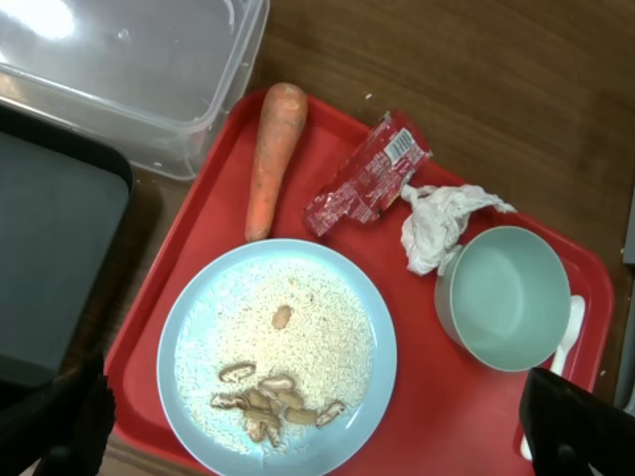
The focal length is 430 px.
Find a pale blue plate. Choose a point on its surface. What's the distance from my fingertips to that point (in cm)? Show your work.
Where the fingertips would meet: pixel (312, 391), depth: about 9.5 cm
Pale blue plate: pixel (335, 442), depth: about 34.0 cm
Forward = object depth - fingertip depth = 34.0 - 9.5 = 24.5 cm
Right of the fingertips: about 1.6 cm
Down from the fingertips: about 12.8 cm
Distance = sqrt(forward^2 + right^2 + down^2) = sqrt(24.5^2 + 1.6^2 + 12.8^2) = 27.7 cm
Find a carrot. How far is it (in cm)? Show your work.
Position in the image: (285, 103)
Edge pixels: (258, 239), (289, 85)
Span in the image = sqrt((289 - 258)^2 + (239 - 85)^2) = 157 px
Actual span: about 12.2 cm
Distance = focal length * actual span / span in the image = 430 * 12.2 / 157 = 33.4 cm
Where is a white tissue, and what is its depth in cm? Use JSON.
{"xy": [443, 205], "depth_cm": 36.5}
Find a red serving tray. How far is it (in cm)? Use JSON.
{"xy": [450, 430], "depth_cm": 37.7}
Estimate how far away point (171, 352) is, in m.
0.317
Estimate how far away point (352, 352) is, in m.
0.355
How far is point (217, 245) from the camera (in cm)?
34.3
